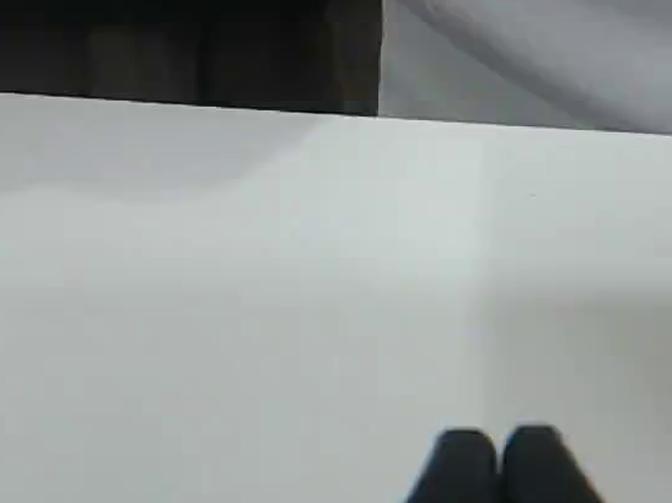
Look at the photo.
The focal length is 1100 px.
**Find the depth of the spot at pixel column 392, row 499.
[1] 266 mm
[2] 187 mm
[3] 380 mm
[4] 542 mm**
3

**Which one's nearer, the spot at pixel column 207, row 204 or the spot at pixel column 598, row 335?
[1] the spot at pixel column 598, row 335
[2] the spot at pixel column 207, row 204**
1

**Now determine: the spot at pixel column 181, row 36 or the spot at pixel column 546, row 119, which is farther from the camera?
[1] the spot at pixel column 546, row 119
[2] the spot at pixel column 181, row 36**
1

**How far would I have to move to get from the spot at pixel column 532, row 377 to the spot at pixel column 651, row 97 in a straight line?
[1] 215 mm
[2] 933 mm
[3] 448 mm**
2

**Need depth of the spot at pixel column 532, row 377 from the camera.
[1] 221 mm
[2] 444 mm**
2

